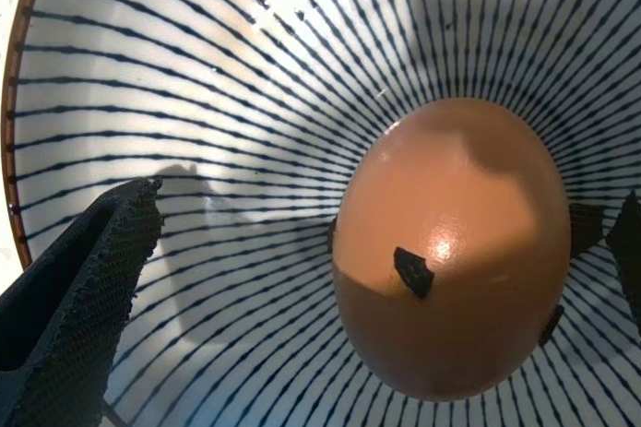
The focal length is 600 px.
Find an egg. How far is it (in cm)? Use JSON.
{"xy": [451, 244], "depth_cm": 9.4}
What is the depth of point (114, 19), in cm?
11.1
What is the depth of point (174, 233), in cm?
14.1
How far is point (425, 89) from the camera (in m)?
0.125
